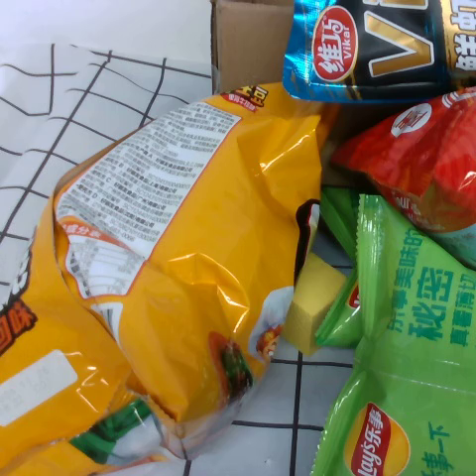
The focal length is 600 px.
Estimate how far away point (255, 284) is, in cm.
26.6
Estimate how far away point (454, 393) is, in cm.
24.1
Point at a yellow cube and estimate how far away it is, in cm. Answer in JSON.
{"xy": [312, 310], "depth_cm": 31.2}
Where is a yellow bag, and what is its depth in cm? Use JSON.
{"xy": [169, 278], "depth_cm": 22.8}
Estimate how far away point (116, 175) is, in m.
0.267
